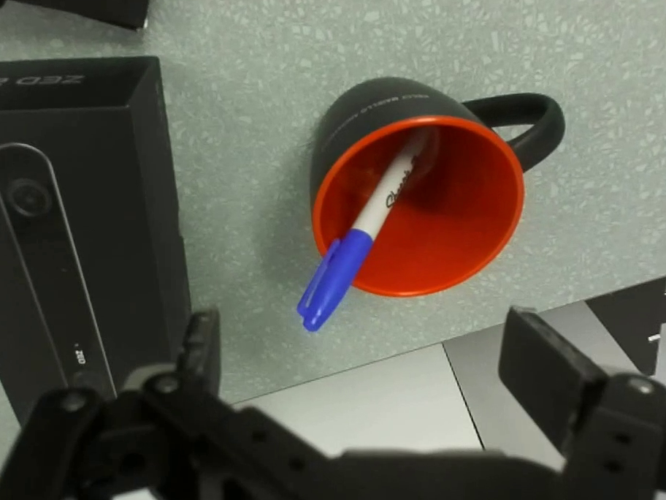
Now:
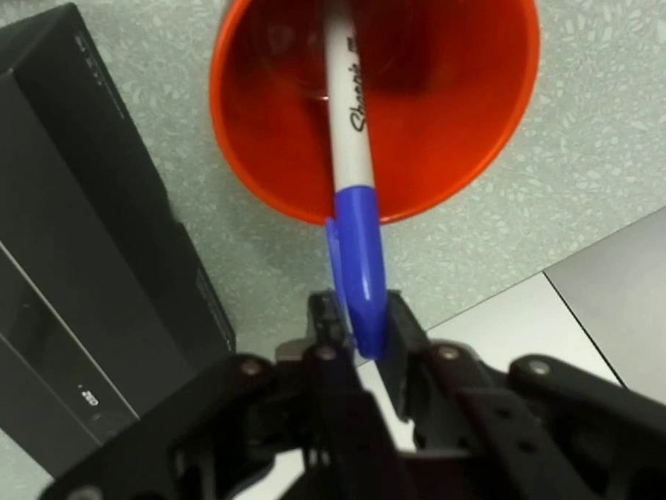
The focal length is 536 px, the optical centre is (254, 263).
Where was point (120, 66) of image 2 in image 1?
[175, 109]
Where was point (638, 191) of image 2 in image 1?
[521, 297]
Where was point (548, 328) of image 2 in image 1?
[440, 400]
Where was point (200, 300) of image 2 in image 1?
[182, 301]
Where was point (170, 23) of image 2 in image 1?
[223, 90]
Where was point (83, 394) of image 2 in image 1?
[76, 352]
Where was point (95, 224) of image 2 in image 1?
[142, 223]
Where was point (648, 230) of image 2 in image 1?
hidden
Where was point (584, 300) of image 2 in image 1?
[473, 384]
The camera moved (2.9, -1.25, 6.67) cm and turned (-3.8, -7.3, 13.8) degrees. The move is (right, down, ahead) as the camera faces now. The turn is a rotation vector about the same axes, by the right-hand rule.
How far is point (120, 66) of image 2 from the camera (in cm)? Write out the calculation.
Same point in image 1: (175, 109)
Lens distortion: small
Without the rotation = (175, 109) rotated by (3.8, 7.3, -13.8) degrees = (204, 88)
Disparity in x = 204 - 120 = 84 px
Pixels from centre = 204 - 254 = -50 px
Depth = (focal length * move right - pixels from centre * move ahead) / disparity = (536 * 2.9 - (-50) * 6.67) / 84 = (1554.4 - (-333.5)) / 84 = 1887.9 / 84 = 22.5 cm
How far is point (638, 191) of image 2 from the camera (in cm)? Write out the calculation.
Same point in image 1: (521, 297)
Lens distortion: small
Without the rotation = (521, 297) rotated by (3.8, 7.3, -13.8) degrees = (609, 185)
Disparity in x = 609 - 638 = -29 px
Pixels from centre = 609 - 254 = 355 px
Depth = (focal length * move right - pixels from centre * move ahead) / disparity = (536 * 2.9 - 355 * 6.67) / (-29) = (1554.4 - 2367.85) / (-29) = -813.45 / (-29) = 28.1 cm
